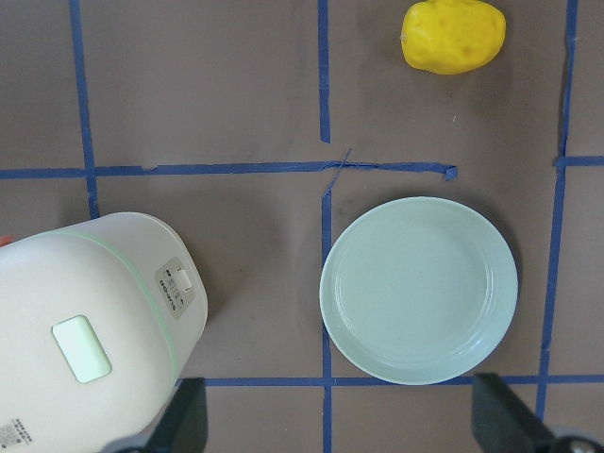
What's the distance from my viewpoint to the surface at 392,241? 44.5 cm
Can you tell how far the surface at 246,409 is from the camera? 49.7 cm
